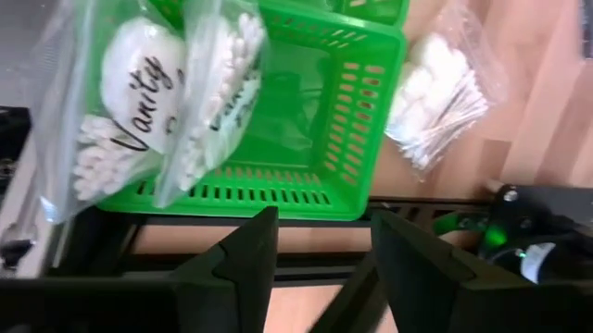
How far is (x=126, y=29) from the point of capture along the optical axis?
0.398 feet

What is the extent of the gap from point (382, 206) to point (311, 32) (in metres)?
0.14

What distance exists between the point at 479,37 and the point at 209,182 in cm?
22.6

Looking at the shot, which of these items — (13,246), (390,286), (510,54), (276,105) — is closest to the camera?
(390,286)

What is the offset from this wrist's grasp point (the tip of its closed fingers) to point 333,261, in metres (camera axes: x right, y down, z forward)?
(0.021, 0.062, 0.150)

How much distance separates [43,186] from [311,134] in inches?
6.17

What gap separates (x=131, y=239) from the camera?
16.0cm

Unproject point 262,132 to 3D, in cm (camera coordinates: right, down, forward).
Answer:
(-2.4, -2.5, 21.5)

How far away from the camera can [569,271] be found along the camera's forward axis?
232 mm

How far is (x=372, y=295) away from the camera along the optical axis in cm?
14.9

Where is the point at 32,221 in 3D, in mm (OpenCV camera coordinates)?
(-103, 21, 116)

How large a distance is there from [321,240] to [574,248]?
0.654ft

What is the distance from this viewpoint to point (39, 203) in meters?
0.12

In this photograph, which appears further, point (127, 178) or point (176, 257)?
point (176, 257)

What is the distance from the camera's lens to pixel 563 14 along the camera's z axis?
236mm

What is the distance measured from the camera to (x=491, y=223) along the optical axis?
261mm

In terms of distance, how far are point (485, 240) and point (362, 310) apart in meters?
0.19

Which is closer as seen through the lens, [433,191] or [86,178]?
[86,178]

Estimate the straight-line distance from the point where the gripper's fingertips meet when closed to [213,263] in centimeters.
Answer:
5.3

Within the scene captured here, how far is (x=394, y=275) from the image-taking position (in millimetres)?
84

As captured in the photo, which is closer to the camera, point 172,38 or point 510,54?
point 172,38

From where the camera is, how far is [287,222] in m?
0.24

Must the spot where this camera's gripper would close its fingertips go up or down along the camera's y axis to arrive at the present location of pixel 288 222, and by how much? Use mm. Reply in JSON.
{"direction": "down", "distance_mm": 25}

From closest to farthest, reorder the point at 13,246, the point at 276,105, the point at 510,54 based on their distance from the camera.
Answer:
1. the point at 13,246
2. the point at 276,105
3. the point at 510,54

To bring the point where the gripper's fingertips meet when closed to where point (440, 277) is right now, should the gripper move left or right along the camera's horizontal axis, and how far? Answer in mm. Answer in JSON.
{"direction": "right", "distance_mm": 20}

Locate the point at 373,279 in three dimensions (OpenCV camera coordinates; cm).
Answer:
(4.0, 5.8, 15.6)
